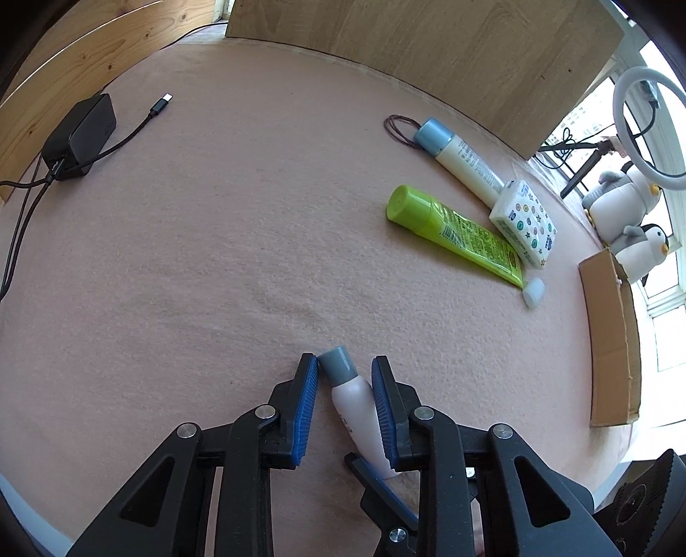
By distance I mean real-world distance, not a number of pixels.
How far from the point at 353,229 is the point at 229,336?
96 millimetres

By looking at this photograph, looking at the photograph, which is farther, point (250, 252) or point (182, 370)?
point (250, 252)

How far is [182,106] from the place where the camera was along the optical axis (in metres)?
0.153

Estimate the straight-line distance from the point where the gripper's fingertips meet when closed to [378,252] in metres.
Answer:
0.071

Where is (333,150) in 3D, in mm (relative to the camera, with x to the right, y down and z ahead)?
(-8, -108, 181)

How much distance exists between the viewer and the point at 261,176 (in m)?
0.153

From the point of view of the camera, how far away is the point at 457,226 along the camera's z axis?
17.6 centimetres

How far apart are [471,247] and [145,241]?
0.703 ft

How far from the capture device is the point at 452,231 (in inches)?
6.54

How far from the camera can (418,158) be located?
0.700 ft

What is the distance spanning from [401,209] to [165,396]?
6.59 inches

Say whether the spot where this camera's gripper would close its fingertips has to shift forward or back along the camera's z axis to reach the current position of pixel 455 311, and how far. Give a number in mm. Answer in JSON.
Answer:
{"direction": "forward", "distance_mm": 37}

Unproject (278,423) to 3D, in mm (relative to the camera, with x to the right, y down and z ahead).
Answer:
(-21, 42, 75)

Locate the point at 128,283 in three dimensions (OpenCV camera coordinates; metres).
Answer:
(-0.115, -0.005, 0.106)

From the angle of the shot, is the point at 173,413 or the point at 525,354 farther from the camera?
the point at 525,354

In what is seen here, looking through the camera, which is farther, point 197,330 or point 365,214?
point 365,214

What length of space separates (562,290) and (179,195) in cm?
38.7

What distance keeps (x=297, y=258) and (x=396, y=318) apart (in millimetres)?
66

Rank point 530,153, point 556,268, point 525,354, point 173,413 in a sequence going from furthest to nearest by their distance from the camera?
point 530,153, point 556,268, point 525,354, point 173,413

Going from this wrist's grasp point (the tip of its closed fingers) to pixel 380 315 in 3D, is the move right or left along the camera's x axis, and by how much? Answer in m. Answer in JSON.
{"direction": "right", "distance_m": 0.020}

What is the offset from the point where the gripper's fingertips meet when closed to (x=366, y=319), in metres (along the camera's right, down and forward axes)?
(0.012, -0.020, 0.014)

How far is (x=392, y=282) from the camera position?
0.158m

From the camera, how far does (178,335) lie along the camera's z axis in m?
0.109

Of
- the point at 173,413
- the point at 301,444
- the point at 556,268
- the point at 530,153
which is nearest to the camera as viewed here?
the point at 301,444

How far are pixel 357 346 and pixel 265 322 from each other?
0.162 feet

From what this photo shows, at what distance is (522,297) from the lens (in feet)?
0.662

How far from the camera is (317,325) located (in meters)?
0.134
